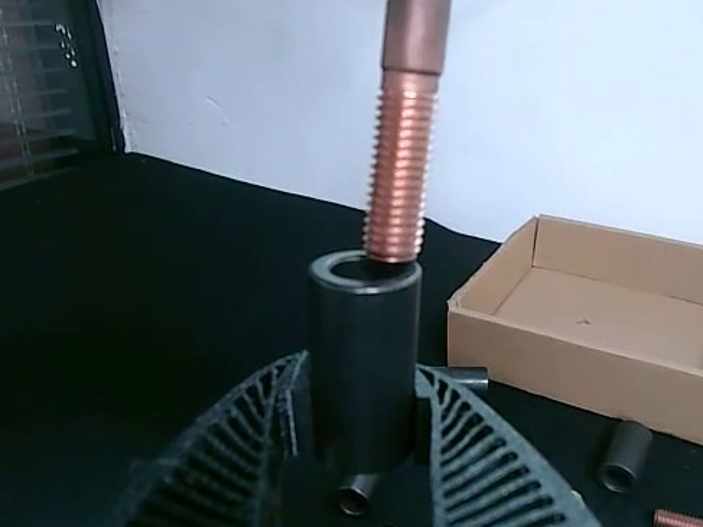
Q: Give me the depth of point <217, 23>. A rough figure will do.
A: Roughly 47 centimeters
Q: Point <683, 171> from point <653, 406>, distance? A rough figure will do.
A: Roughly 15 centimeters
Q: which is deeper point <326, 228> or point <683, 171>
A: Point <326, 228>
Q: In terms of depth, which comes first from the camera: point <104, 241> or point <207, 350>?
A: Point <207, 350>
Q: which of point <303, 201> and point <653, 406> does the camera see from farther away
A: Point <303, 201>
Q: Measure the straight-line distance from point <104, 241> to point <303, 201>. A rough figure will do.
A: Roughly 14 centimeters
